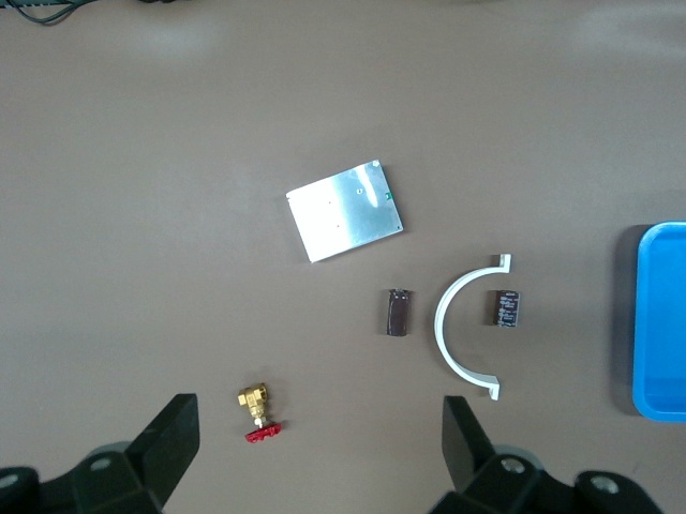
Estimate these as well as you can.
viewer distance to the point at <345, 153>: 0.580 m
distance between the point at <661, 381> and the point at <147, 432>: 0.674 m
the point at <205, 26> distance from lens: 0.583 m
the point at <452, 242> depth: 0.578 m
the point at <411, 226> depth estimate: 0.581 m
the point at <661, 381> vs the point at <147, 432> closest: The point at <147, 432>
the point at <345, 153> ↔ the point at <452, 242> distance: 0.194 m
range to the point at <513, 296>: 0.548 m
